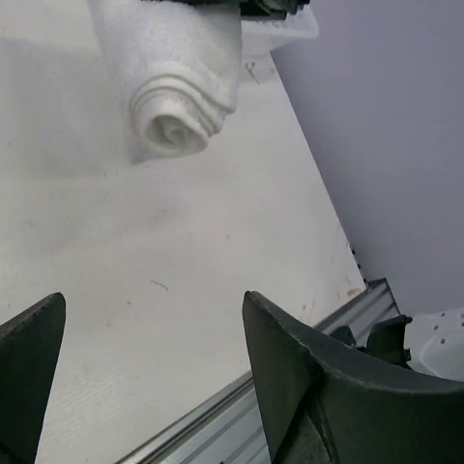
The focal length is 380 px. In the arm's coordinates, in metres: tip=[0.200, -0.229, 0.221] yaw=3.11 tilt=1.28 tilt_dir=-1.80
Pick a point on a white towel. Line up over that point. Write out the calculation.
White towel: pixel (171, 53)
Where the gripper would land: (20, 342)
Gap right in the picture ≈ 0.020 m
Gap up in the picture ≈ 0.159 m
Picture right, in the arm's axes = (cos(yaw), sin(yaw)) = (cos(3.11), sin(3.11)) = (-1.000, 0.032)
Picture up, in the arm's axes = (-sin(yaw), cos(yaw)) = (-0.032, -1.000)
Move = gap right × picture right + gap up × picture up = 0.020 × (-1.000, 0.032) + 0.159 × (-0.032, -1.000) = (-0.025, -0.158) m
Goal = tip + move = (0.200, -0.229) + (-0.025, -0.158) = (0.175, -0.387) m
Length of the move = √((-0.025)² + (-0.158)²) = 0.160 m
Lined up already (within 0.02 m)? 0.160 ≥ 0.02, so no
